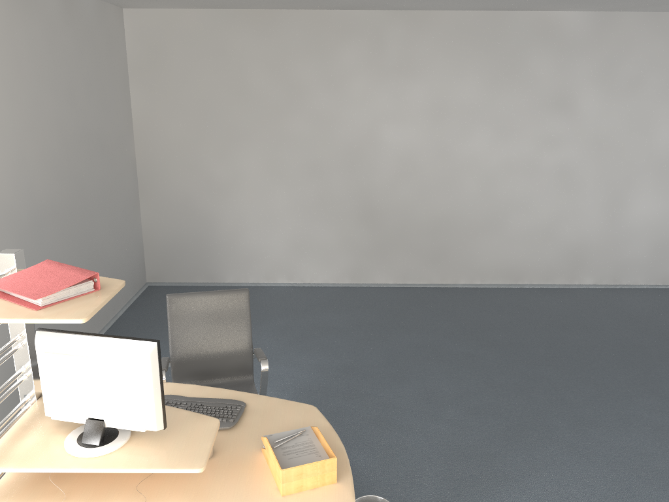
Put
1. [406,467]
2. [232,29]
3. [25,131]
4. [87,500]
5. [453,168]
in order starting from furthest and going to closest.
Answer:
[453,168] → [232,29] → [25,131] → [406,467] → [87,500]

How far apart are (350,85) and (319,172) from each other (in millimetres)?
980

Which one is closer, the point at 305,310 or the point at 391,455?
the point at 391,455

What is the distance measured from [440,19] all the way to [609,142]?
2.28m

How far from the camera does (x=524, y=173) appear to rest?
6.40 m

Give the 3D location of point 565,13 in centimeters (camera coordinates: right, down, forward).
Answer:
(237, -244, 595)

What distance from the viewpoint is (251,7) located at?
5808mm

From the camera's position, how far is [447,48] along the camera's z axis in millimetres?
6043

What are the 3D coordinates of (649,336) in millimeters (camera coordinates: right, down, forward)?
(2951, 798, 5425)

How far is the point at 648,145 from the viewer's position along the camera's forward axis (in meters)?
6.32

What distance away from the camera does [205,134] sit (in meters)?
6.28

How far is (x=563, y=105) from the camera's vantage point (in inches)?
244

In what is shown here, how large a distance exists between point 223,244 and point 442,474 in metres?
3.95

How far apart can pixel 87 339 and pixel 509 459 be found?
2653 mm

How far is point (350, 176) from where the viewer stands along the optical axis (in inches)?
252

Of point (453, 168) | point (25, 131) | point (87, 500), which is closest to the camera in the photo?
point (87, 500)

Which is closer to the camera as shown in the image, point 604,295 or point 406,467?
point 406,467

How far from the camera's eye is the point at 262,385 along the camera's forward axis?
10.6ft

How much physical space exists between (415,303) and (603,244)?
7.66 feet

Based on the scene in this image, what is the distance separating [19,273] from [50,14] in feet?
9.95

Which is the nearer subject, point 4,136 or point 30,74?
point 4,136

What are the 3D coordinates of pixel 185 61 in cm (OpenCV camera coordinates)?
(-157, -199, 608)

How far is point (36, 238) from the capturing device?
166 inches
